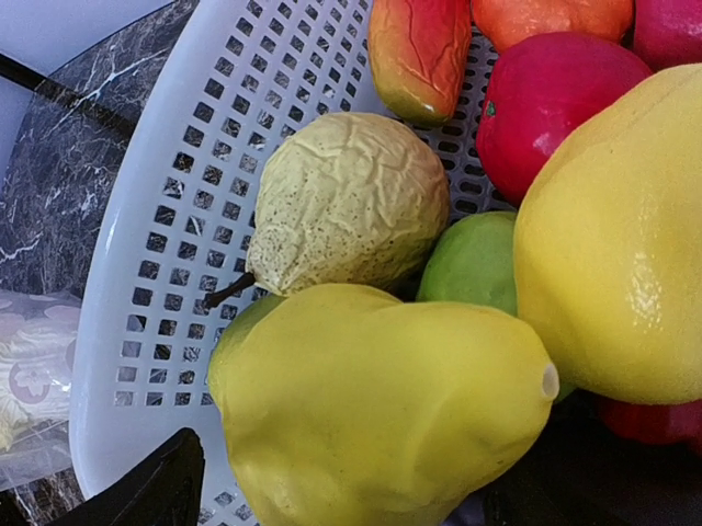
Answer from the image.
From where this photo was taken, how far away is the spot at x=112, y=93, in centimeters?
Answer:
Approximately 33.0 cm.
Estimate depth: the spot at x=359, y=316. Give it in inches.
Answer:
Depth: 2.8 in.
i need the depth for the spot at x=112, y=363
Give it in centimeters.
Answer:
11.8 cm or so.
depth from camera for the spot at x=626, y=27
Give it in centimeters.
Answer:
Somewhere near 10.7 cm.
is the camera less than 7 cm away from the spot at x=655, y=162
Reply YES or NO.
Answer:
YES
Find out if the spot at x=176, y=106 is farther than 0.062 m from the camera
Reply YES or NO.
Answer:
YES
